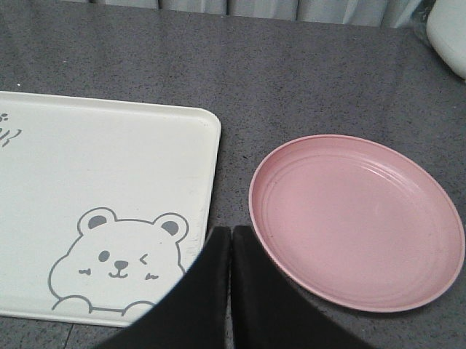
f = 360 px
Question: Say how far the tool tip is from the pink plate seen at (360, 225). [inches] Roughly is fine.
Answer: roughly 11 inches

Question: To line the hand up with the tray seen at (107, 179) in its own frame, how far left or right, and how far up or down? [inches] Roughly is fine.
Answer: left by 5 inches, then down by 3 inches

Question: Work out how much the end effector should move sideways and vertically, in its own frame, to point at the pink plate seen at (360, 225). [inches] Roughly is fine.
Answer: right by 5 inches, then down by 4 inches

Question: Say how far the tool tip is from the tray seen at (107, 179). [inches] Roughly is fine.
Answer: roughly 12 inches

